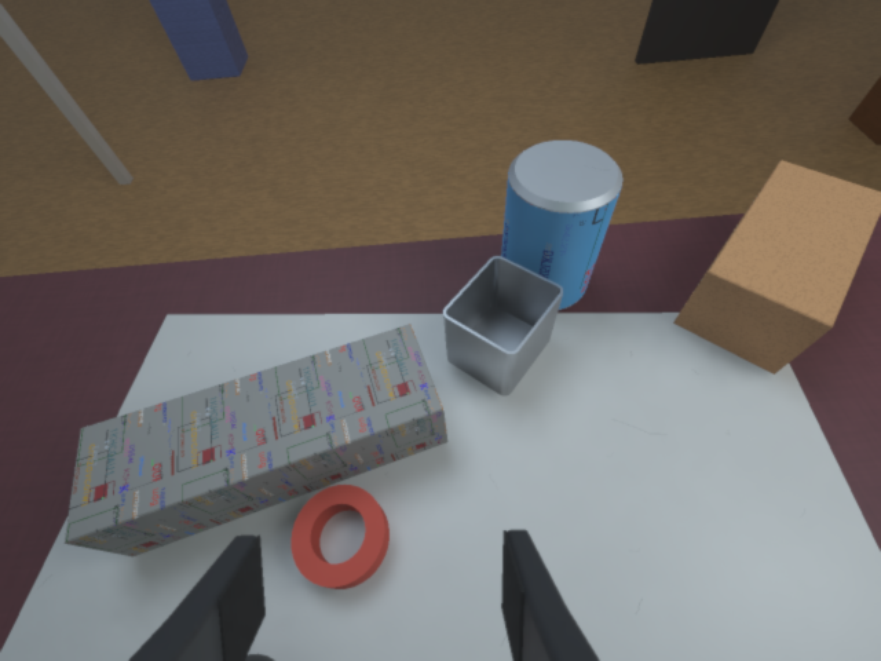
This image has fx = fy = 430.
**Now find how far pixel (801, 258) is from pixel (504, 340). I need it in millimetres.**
208

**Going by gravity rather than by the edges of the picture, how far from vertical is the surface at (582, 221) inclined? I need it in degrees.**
0

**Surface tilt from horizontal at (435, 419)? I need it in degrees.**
89

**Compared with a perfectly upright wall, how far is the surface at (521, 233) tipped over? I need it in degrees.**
0

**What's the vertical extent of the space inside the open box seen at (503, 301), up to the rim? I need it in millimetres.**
57

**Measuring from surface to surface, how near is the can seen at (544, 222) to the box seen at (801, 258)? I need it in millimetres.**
71

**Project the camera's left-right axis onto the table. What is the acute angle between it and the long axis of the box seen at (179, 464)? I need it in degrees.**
19

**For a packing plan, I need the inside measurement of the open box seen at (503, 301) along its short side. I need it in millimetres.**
54

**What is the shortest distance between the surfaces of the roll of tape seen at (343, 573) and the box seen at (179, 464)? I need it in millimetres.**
7

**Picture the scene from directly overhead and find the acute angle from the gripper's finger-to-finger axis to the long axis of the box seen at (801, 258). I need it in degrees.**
49

